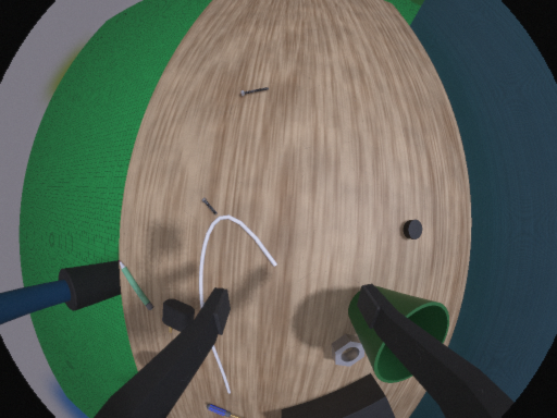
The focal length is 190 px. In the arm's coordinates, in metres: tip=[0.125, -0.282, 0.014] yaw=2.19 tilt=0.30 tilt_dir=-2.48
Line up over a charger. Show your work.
Charger: at (176, 315)
Spot straight below the gripper: (287, 263)
Gap right in the picture ≈ -0.127 m
Gap up in the picture ≈ -0.065 m
Picture right, in the arm's axes = (cos(yaw), sin(yaw)) = (cos(2.19), sin(2.19)) = (-0.580, 0.814)
Picture up, in the arm's axes = (-sin(yaw), cos(yaw)) = (-0.814, -0.580)
Move = gap right * picture right + gap up * picture up = -0.127 * (-0.580, 0.814) + (-0.065) * (-0.814, -0.580) = (0.127, -0.066) m
Target = tip + move = (0.125, -0.282) + (0.127, -0.066) = (0.252, -0.348) m
Length of the move = sqrt(0.127^2 + (-0.066)^2) = 0.143 m
Already lined up (within 0.02 m)? 0.143 >= 0.02, so no
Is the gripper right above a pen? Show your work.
Pen: at (136, 286)
Spot straight below the gripper: (287, 263)
Gap right in the picture ≈ -0.206 m
Gap up in the picture ≈ -0.047 m
Picture right, in the arm's axes = (cos(yaw), sin(yaw)) = (cos(2.19), sin(2.19)) = (-0.580, 0.814)
Picture up, in the arm's axes = (-sin(yaw), cos(yaw)) = (-0.814, -0.580)
Move = gap right * picture right + gap up * picture up = -0.206 * (-0.580, 0.814) + (-0.047) * (-0.814, -0.580) = (0.158, -0.140) m
Target = tip + move = (0.125, -0.282) + (0.158, -0.140) = (0.283, -0.422) m
Length of the move = sqrt(0.158^2 + (-0.140)^2) = 0.211 m
Lined up (within 0.02 m)? 0.211 >= 0.02, so no
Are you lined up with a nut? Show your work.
Nut: at (350, 354)
Spot straight below the gripper: (287, 263)
Gap right in the picture ≈ 0.084 m
Gap up in the picture ≈ -0.131 m
Picture right, in the arm's axes = (cos(yaw), sin(yaw)) = (cos(2.19), sin(2.19)) = (-0.580, 0.814)
Picture up, in the arm's axes = (-sin(yaw), cos(yaw)) = (-0.814, -0.580)
Move = gap right * picture right + gap up * picture up = 0.084 * (-0.580, 0.814) + (-0.131) * (-0.814, -0.580) = (0.058, 0.144) m
Target = tip + move = (0.125, -0.282) + (0.058, 0.144) = (0.183, -0.138) m
Length of the move = sqrt(0.058^2 + 0.144^2) = 0.155 m
Lined up (within 0.02 m)? 0.155 >= 0.02, so no
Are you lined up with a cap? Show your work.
Cap: at (412, 229)
Spot straight below the gripper: (287, 263)
Gap right in the picture ≈ 0.159 m
Gap up in the picture ≈ 0.034 m
Picture right, in the arm's axes = (cos(yaw), sin(yaw)) = (cos(2.19), sin(2.19)) = (-0.580, 0.814)
Picture up, in the arm's axes = (-sin(yaw), cos(yaw)) = (-0.814, -0.580)
Move = gap right * picture right + gap up * picture up = 0.159 * (-0.580, 0.814) + 0.034 * (-0.814, -0.580) = (-0.120, 0.110) m
Target = tip + move = (0.125, -0.282) + (-0.120, 0.110) = (0.005, -0.172) m
Length of the move = sqrt((-0.120)^2 + 0.110^2) = 0.163 m
Lined up (within 0.02 m)? 0.163 >= 0.02, so no
